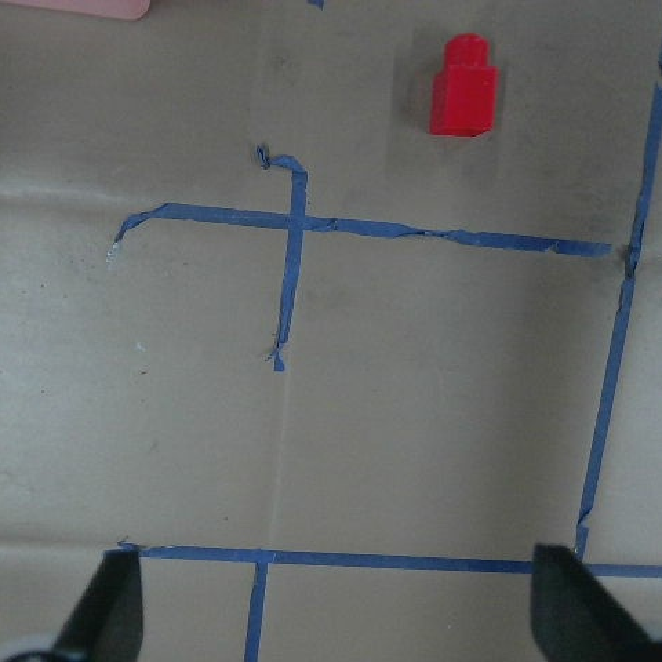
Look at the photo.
[request] which direction should the robot hand go, and how much, to face the red brick at (465, 86) straight on
In inches, please. Roughly is fine. Tell me briefly.
[reply] 4 inches right and 7 inches up.
[request] How far should I advance the hand so its fingertips are level with the red brick at (465, 86) (inches)? Roughly is fine. Tell me briefly.
[reply] Estimated 10 inches.
